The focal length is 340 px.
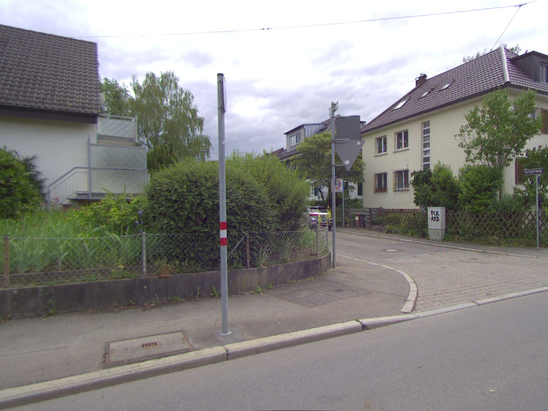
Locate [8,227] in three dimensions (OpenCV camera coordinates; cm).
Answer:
(-415, 34, 558)

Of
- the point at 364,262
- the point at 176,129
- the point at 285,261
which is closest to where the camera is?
the point at 285,261

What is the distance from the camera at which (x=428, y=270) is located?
8.22 m

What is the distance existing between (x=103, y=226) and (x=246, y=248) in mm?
2390

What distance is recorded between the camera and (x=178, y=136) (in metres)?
42.1

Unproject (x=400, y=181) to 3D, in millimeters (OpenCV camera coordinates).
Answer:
(9173, -1656, 23880)

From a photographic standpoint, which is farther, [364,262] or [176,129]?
[176,129]

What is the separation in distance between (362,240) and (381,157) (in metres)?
12.5

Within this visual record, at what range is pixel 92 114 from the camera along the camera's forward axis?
13602mm

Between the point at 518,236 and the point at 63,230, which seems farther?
the point at 518,236

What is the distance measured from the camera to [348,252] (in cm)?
1173

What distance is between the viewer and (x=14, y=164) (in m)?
7.57

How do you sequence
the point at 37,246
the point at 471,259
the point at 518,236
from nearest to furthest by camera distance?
the point at 37,246 → the point at 471,259 → the point at 518,236

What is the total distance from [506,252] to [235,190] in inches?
395

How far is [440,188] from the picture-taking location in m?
15.7

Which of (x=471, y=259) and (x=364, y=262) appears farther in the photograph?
(x=471, y=259)

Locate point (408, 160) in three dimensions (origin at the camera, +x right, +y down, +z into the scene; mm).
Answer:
(9198, -2999, 22543)

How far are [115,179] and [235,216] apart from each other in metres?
9.26

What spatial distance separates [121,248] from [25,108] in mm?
10493

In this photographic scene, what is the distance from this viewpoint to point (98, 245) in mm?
5622

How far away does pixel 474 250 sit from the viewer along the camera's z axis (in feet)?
38.3

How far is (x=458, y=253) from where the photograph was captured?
11075mm

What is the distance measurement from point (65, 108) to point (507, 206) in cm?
1759
